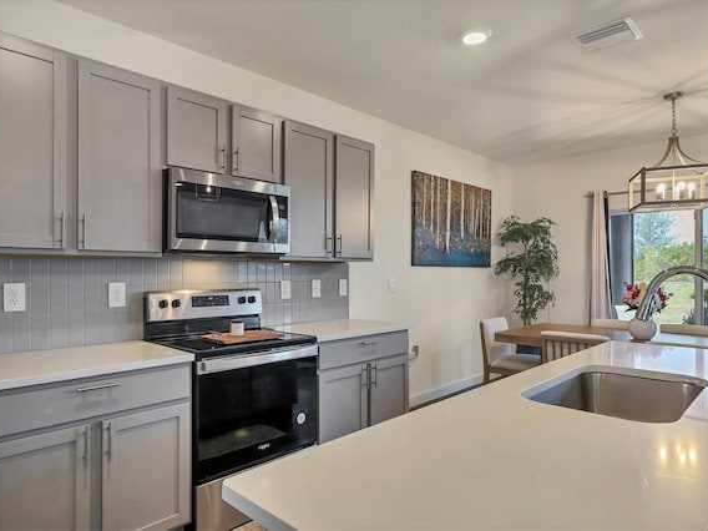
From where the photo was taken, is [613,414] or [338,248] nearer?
[613,414]

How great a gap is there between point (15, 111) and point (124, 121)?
0.42m

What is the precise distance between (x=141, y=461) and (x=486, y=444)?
152 centimetres

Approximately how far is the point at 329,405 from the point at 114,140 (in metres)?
1.79

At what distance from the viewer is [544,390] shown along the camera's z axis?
151 centimetres

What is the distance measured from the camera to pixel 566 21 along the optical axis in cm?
243

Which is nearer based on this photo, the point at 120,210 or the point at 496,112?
the point at 120,210

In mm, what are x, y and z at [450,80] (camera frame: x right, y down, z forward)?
(652, -1253, 3144)

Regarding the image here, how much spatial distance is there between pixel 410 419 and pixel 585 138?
14.3 feet

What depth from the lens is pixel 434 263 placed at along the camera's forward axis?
4480mm

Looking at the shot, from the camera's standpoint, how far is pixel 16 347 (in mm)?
2018

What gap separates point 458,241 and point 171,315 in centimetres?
316

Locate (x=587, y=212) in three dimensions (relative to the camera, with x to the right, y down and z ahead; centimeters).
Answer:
(258, -59, 518)

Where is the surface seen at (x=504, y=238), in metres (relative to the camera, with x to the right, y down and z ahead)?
(1.71, -0.30, 5.30)

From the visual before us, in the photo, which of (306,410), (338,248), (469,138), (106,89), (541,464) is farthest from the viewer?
(469,138)

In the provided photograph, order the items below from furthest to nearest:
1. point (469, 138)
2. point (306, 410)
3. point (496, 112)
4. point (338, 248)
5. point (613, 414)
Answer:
point (469, 138) → point (496, 112) → point (338, 248) → point (306, 410) → point (613, 414)

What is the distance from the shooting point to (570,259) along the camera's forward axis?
17.4ft

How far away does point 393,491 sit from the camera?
2.54ft

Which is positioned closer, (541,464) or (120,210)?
(541,464)

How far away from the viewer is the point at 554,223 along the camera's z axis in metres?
5.38

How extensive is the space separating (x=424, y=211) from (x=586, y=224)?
6.85 feet

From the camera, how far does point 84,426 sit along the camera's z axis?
5.66ft

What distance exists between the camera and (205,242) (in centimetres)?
233
